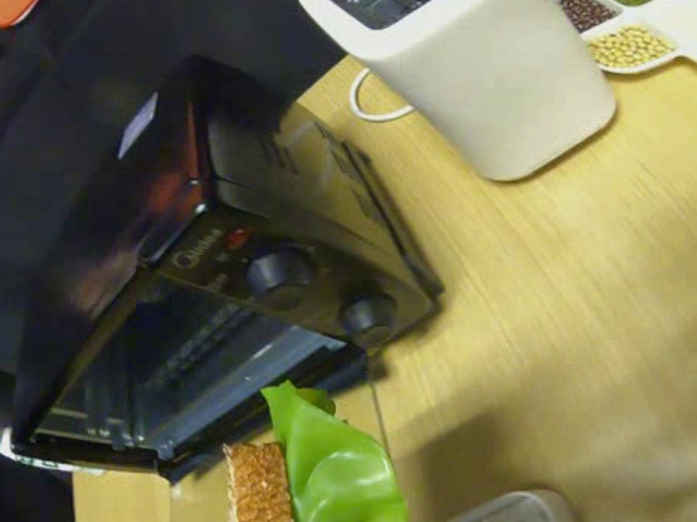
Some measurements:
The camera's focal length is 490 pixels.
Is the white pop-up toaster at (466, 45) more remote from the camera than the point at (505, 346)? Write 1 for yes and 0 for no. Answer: 0
